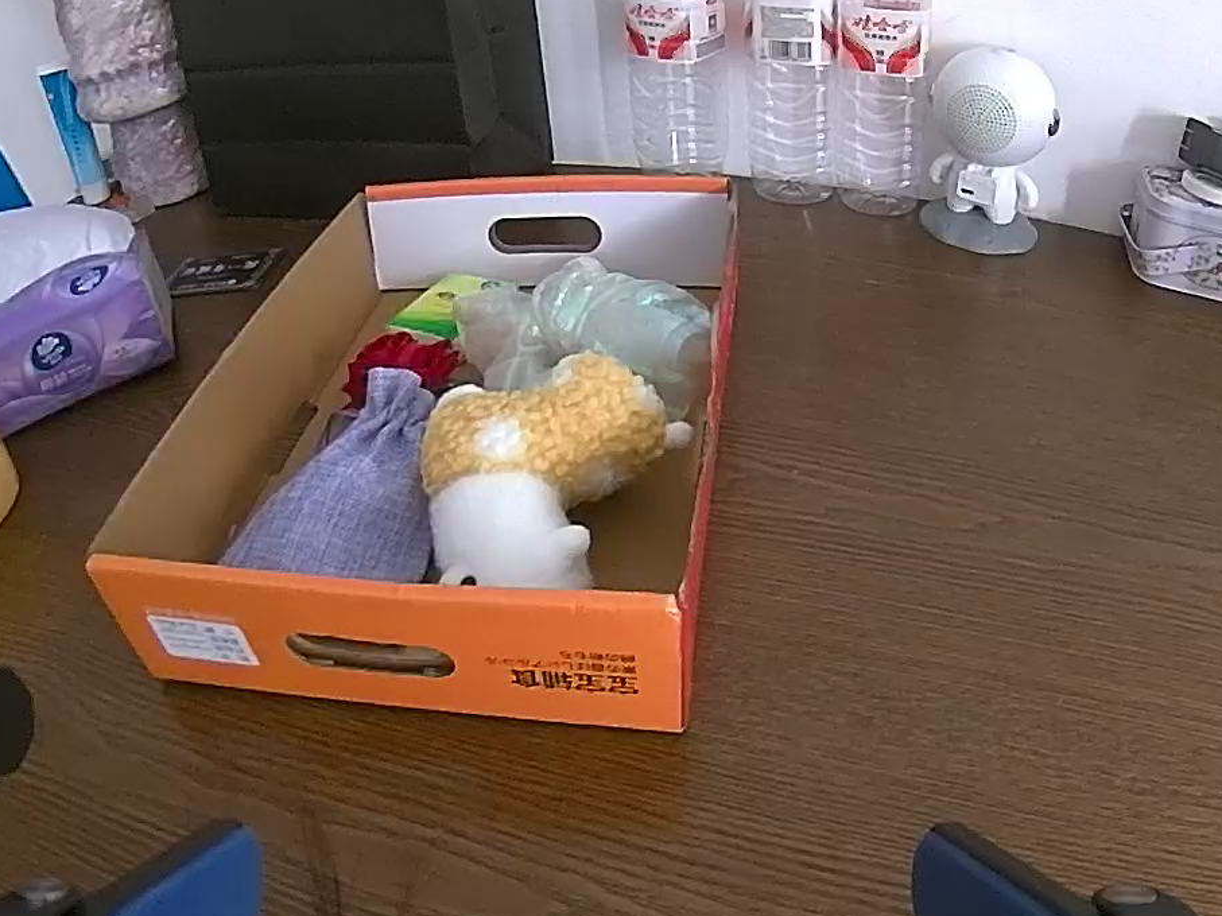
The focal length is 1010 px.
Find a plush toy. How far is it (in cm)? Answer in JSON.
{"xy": [504, 462], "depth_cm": 38.2}
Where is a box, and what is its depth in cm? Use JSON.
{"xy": [601, 656], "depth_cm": 32.5}
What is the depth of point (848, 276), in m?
0.57
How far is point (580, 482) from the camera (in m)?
0.40
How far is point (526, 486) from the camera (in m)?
0.38
